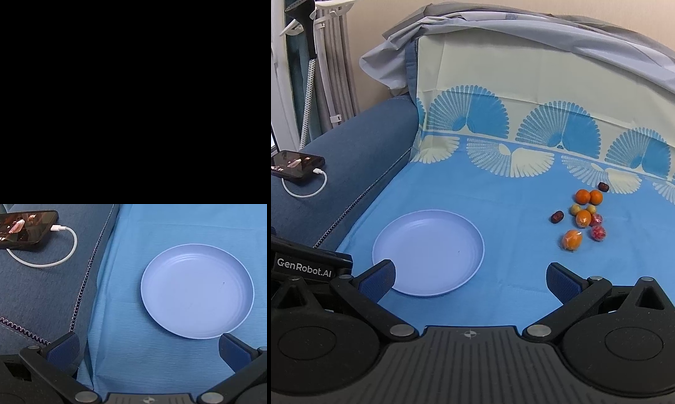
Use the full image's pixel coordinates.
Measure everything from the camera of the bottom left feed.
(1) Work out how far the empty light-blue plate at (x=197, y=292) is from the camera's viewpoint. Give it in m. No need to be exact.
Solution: That's 0.38 m.
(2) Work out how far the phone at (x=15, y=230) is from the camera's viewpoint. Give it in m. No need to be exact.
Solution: That's 0.27 m.
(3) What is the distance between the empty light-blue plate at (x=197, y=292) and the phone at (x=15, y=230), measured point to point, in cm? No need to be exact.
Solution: Around 33 cm, point to point.
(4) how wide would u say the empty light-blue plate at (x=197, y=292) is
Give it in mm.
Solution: Looks like 202 mm.
